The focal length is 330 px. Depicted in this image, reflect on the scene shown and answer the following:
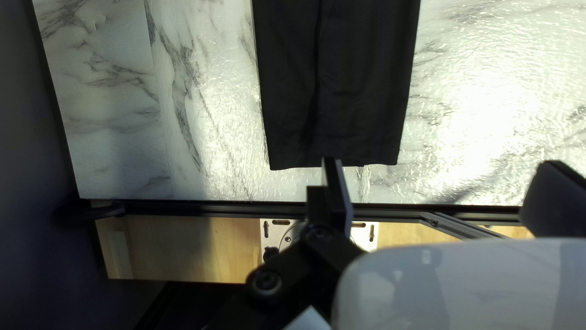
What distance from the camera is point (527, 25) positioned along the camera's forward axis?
1.342ft

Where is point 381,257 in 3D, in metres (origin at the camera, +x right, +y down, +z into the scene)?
(0.021, 0.020, 0.080)

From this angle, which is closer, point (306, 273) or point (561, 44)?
point (306, 273)

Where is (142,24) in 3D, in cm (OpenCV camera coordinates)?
(-20.1, -20.0, 44.6)

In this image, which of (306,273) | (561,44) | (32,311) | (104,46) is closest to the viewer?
(306,273)

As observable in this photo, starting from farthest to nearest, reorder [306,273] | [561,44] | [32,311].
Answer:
[32,311] → [561,44] → [306,273]

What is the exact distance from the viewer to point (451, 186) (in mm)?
485

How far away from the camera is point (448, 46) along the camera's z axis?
1.393 ft

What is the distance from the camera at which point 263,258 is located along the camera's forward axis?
1.802 ft

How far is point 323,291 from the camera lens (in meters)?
0.113

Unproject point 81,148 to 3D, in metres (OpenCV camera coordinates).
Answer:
(-0.327, -0.039, 0.514)

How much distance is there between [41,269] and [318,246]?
1.895ft

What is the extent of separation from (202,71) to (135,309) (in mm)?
581

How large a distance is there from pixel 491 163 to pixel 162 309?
0.803 metres

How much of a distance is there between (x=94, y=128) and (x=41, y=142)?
0.270ft

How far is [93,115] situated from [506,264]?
1.812 feet

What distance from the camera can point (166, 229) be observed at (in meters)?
0.561

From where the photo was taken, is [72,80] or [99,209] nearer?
[72,80]

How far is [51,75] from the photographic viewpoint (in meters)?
0.477

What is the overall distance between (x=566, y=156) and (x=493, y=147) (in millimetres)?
97

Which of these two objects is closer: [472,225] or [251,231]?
[472,225]

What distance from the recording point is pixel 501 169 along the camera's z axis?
1.543 ft

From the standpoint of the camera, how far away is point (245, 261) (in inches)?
22.41
